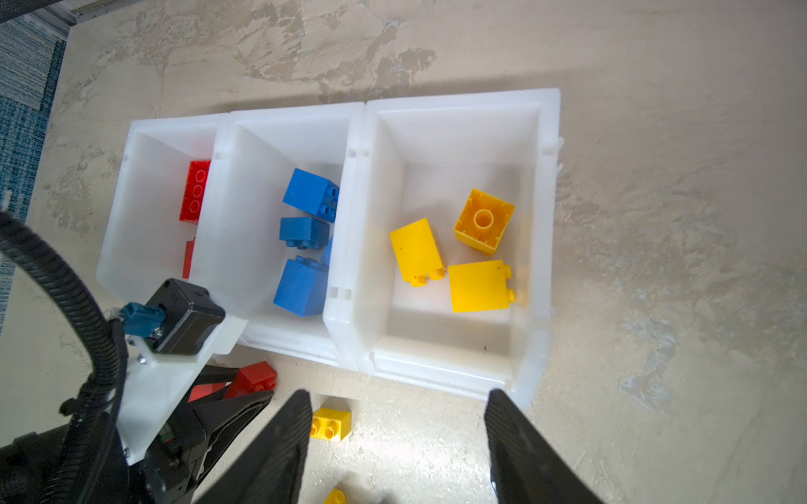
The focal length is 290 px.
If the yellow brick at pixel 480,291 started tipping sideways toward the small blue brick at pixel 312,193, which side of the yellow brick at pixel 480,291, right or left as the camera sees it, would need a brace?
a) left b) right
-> a)
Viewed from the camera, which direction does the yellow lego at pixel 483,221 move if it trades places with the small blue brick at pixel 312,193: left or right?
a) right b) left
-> b)
